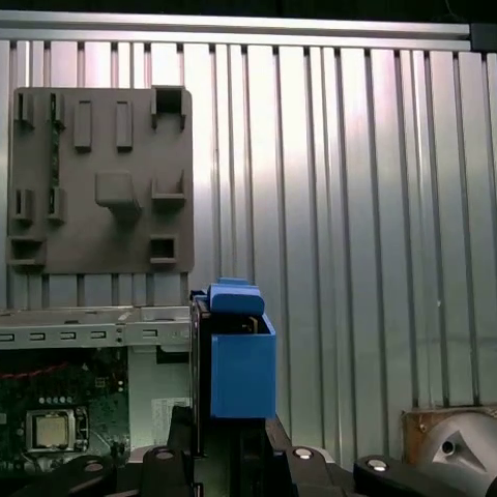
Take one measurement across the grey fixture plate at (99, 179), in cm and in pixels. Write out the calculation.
Actual span ≈ 21.3 cm
Opposite edges: (99, 90), (100, 273)
Span in the image = √((100 − 99)² + (273 − 90)²) = 183 px
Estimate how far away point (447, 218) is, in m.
0.51
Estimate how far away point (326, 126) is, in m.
0.51
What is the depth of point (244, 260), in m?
0.49
